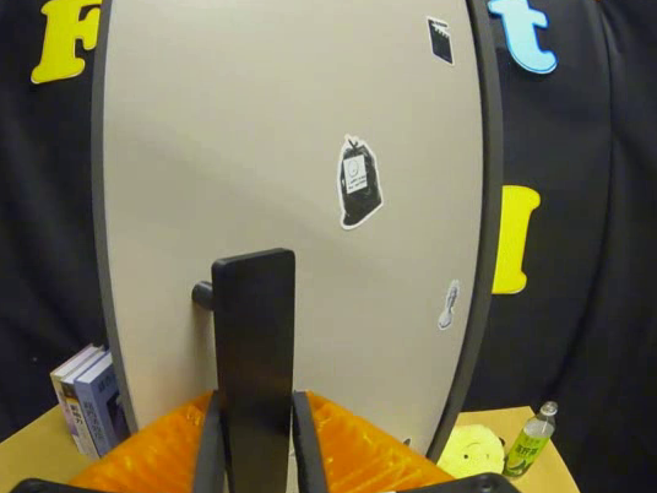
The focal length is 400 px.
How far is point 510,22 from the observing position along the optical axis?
85.1 cm

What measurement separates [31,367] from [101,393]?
1.820ft

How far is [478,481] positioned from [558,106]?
1.142 meters

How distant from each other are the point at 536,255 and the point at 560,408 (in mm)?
593

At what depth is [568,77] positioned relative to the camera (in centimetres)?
89.2

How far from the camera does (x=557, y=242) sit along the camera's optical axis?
0.996 metres

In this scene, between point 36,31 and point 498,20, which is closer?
point 36,31

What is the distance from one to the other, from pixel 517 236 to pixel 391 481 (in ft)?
3.362

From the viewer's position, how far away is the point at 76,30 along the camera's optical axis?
0.688 metres

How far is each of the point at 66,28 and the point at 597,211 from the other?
152.6 cm

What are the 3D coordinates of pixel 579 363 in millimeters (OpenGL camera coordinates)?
(782, -413, -1011)

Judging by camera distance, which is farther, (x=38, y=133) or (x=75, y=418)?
(x=38, y=133)

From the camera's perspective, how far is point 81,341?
84.6cm

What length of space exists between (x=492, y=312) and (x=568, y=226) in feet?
1.138

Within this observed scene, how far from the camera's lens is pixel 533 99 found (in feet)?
2.976

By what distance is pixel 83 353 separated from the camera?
0.600 meters

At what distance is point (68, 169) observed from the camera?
2.492 ft

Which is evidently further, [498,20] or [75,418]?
[498,20]

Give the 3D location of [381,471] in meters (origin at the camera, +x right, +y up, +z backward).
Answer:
(0.017, -0.069, -0.092)

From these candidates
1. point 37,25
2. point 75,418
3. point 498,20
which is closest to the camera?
point 75,418

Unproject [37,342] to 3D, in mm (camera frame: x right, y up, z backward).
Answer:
(-764, -315, -845)

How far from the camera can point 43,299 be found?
82.0 centimetres

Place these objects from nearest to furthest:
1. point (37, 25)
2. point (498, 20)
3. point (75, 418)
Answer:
1. point (75, 418)
2. point (37, 25)
3. point (498, 20)
